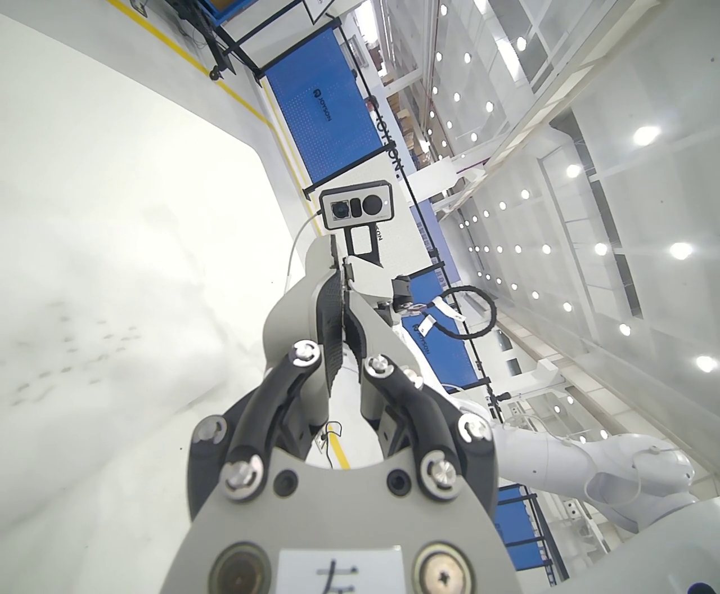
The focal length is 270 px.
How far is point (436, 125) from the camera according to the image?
6.090 m

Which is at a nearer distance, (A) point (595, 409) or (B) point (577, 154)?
(B) point (577, 154)

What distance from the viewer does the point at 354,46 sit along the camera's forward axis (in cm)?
308.0

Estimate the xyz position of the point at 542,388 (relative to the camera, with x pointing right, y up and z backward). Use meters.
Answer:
(3.977, -1.875, -5.394)

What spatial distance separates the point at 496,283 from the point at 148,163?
7.727 metres

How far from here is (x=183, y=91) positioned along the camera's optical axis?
163.6cm

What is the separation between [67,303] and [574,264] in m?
5.959

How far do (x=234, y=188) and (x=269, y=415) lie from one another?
54.2 centimetres

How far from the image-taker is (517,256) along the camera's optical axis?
595.1 cm

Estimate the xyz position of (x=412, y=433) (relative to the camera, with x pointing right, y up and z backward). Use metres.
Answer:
(0.017, -0.036, -0.070)

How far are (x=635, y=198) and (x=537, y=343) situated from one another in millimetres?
3715

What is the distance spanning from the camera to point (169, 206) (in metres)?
0.348

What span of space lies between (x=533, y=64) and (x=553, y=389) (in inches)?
222.79

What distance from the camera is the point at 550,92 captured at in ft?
10.721

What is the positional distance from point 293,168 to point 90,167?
10.557ft

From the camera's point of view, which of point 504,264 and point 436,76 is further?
point 504,264

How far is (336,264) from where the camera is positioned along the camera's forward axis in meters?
0.149

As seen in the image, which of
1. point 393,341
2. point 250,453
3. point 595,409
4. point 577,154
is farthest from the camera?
point 595,409

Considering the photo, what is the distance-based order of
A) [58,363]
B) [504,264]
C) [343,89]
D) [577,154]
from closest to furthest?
[58,363]
[343,89]
[577,154]
[504,264]

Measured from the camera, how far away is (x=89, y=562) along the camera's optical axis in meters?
0.163

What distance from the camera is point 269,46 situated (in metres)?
2.611

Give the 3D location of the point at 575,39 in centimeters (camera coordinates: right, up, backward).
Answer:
(261.1, 299.2, -273.5)

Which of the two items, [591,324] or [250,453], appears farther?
[591,324]
